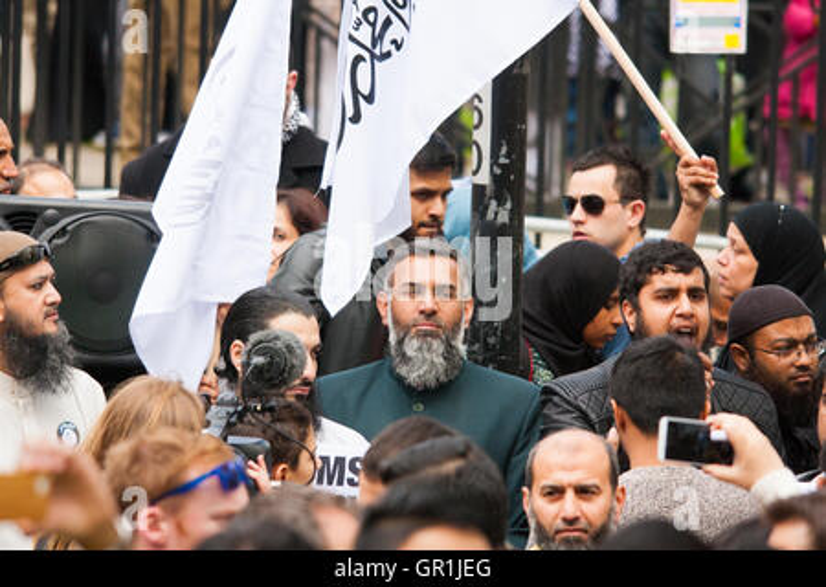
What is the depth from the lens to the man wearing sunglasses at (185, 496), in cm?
864.1
